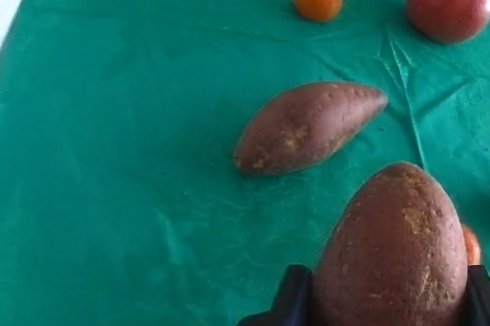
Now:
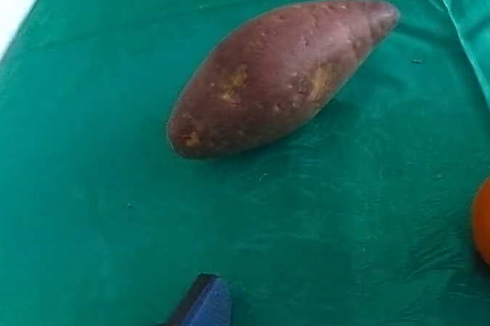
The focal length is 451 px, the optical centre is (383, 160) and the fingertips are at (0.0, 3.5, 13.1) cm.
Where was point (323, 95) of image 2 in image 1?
[336, 148]
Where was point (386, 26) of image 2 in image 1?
[379, 108]
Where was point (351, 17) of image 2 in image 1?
[366, 103]
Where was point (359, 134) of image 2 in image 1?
[347, 176]
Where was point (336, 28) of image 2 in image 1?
[358, 109]
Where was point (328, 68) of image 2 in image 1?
[347, 135]
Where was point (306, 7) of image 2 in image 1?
[341, 88]
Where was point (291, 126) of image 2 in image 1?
[312, 164]
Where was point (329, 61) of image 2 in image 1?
[349, 131]
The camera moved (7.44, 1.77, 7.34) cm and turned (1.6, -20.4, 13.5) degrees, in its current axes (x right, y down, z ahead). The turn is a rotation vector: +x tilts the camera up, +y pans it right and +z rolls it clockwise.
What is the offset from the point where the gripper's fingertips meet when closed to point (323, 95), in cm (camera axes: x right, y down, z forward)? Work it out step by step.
Same point in image 1: (336, 148)
Lens distortion: small
Corrected for the turn = (336, 148) rotated by (-1.6, 20.4, -13.5) degrees = (498, 153)
Disparity in x = 498 - 323 = 175 px
Pixels from centre = 498 - 383 = 115 px
Depth = (focal length · move right - pixels from centre · move ahead) / disparity = (451 · 7.44 - 115 · 7.34) / 175 = (3355.44 - 844.1) / 175 = 2511.34 / 175 = 14.4 cm
Right of the camera = (x - centre x) · depth / focal length = (323 - 383) · 14.4 / 451 = -1.9 cm
Down from the camera = (y - centre y) · depth / focal length = (95 - 160) · 14.4 / 451 = -2.1 cm
From the fingertips = (right, down, depth) - fingertips = (-1.9, -2.1, 14.4) - (0.0, 3.5, 13.1) = (-1.9, -5.6, 1.3) cm
Would the fingertips close on that exact spot? no
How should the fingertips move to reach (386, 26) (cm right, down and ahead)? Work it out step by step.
Same point in image 1: (379, 108)
Lens distortion: small
Corrected for the turn = (379, 108) rotated by (-1.6, 20.4, -13.5) degrees = (533, 101)
Disparity in x = 533 - 386 = 147 px
Pixels from centre = 533 - 383 = 150 px
Depth = (focal length · move right - pixels from centre · move ahead) / disparity = (451 · 7.44 - 150 · 7.34) / 147 = (3355.44 - 1101) / 147 = 2254.44 / 147 = 15.3 cm
Right of the camera = (x - centre x) · depth / focal length = (386 - 383) · 15.3 / 451 = 0.1 cm
Down from the camera = (y - centre y) · depth / focal length = (26 - 160) · 15.3 / 451 = -4.5 cm
From the fingertips = (right, down, depth) - fingertips = (0.1, -4.5, 15.3) - (0.0, 3.5, 13.1) = (0.1, -8.0, 2.2) cm
Would the fingertips close on that exact spot? no
